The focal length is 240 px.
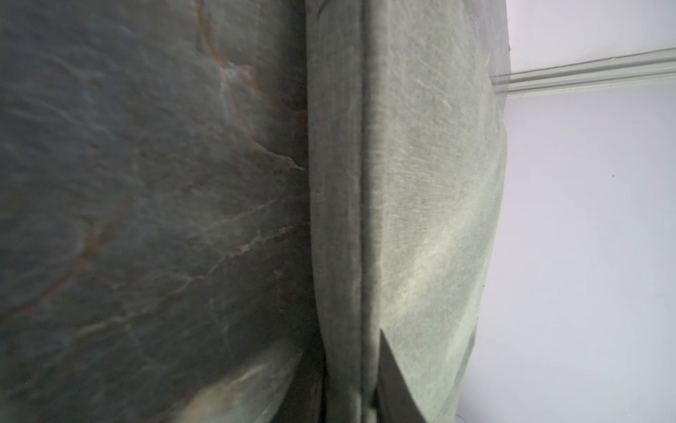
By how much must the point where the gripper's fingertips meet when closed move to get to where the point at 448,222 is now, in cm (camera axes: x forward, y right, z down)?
(4.5, 6.5, -4.2)

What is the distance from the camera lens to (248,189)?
0.080 metres

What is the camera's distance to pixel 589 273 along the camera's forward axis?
0.440 metres

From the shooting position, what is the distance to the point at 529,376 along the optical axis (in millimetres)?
472

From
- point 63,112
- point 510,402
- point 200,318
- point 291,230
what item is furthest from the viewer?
point 510,402

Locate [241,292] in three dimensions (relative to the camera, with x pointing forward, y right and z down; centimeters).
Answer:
(8.4, -3.5, 2.8)

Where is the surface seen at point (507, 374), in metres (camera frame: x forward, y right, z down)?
(0.489, 0.350, 0.323)

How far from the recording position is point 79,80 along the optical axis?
49mm

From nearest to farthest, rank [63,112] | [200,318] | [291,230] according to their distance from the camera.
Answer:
[63,112] → [200,318] → [291,230]

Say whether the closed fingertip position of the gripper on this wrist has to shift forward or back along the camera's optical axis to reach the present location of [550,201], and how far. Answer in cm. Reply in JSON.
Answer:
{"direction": "forward", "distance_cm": 38.7}

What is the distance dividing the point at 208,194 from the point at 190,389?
2.31 inches

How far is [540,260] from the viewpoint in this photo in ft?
1.576

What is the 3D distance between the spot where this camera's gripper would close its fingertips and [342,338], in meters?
0.026

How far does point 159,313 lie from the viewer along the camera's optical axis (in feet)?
0.216

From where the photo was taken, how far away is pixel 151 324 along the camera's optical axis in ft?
0.212

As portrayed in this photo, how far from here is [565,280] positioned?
45.7 cm

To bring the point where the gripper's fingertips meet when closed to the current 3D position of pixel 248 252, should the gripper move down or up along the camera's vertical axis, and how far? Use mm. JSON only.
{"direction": "up", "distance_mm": 36}

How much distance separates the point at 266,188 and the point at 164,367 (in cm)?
5.8

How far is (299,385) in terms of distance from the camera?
0.065 meters

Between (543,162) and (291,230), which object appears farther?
(543,162)

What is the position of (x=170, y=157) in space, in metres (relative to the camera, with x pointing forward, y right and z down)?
(0.062, -0.044, -0.013)

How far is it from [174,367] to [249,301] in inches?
1.04

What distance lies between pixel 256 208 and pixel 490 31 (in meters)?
0.388

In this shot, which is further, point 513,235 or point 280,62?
point 513,235

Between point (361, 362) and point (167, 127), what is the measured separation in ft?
0.268

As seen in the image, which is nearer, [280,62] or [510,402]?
[280,62]

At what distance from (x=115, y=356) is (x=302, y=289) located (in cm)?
6.2
